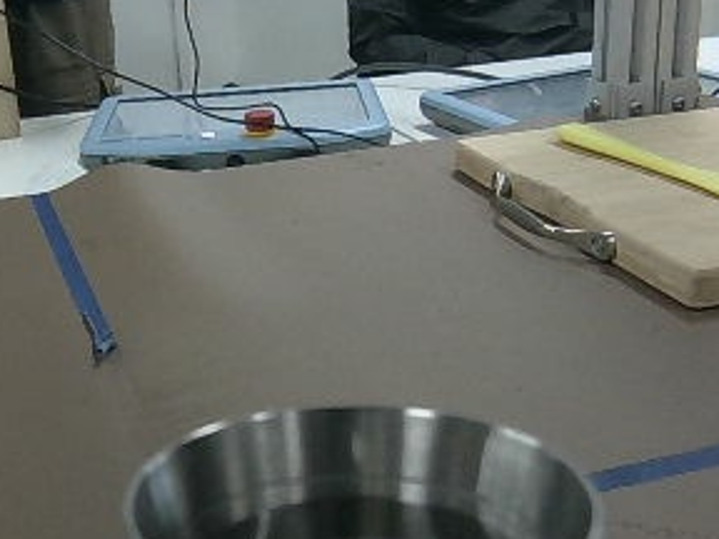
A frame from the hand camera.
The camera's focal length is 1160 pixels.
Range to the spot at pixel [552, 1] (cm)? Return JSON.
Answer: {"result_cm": 195.4}
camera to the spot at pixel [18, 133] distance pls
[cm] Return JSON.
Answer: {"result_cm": 124.5}
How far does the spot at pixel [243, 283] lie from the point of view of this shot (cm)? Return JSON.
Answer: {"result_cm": 52.8}
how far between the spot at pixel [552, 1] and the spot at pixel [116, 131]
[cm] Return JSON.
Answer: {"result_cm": 103.5}
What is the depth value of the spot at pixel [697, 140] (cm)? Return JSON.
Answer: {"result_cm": 66.9}
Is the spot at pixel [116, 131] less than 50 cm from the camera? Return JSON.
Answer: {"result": false}
